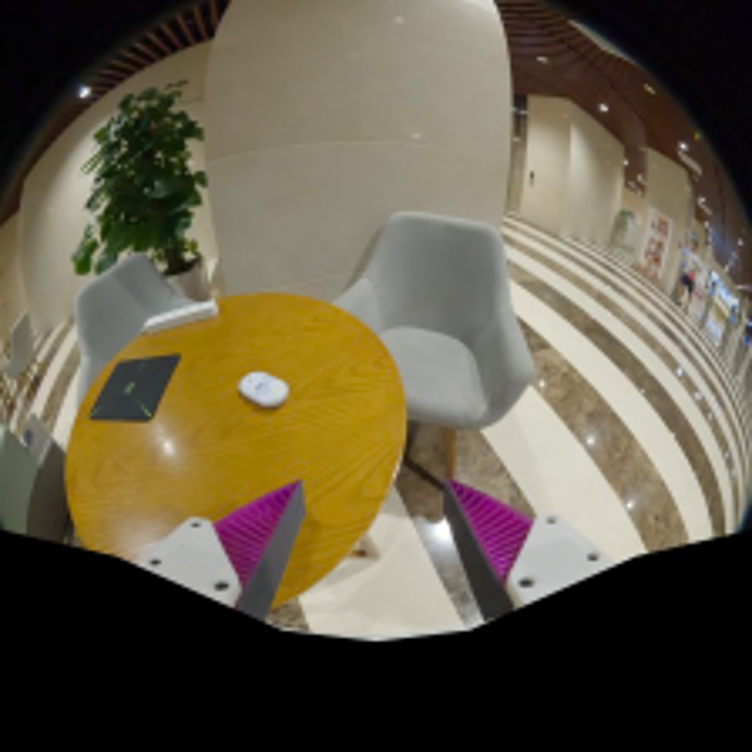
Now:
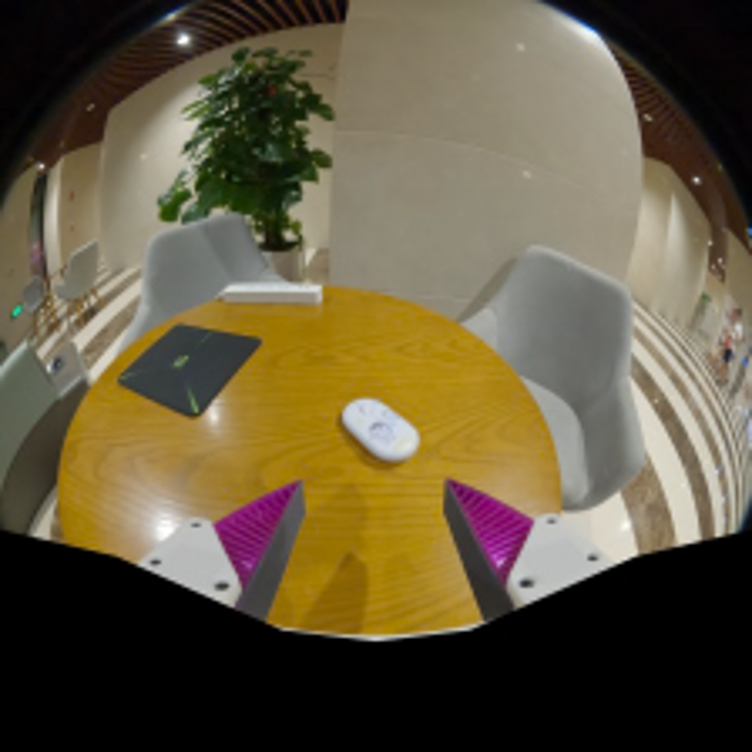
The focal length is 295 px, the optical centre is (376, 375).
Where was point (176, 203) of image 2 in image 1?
[87, 255]
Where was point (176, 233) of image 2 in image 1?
[95, 285]
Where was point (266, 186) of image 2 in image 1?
[160, 219]
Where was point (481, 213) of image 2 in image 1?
[343, 197]
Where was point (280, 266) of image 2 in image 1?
[186, 287]
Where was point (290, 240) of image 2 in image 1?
[190, 259]
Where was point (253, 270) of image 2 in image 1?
[163, 299]
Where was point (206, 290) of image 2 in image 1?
[131, 329]
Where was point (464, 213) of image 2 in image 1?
[328, 201]
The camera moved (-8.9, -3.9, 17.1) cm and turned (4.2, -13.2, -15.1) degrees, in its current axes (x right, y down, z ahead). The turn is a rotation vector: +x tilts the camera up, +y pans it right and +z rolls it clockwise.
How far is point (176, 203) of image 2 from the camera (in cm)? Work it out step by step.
Same point in image 1: (87, 255)
Lens distortion: too large to triangulate
Estimated depth: about 120.4 cm
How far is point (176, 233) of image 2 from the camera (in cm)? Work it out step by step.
Same point in image 1: (95, 285)
Lens distortion: too large to triangulate
Estimated depth: about 89.9 cm
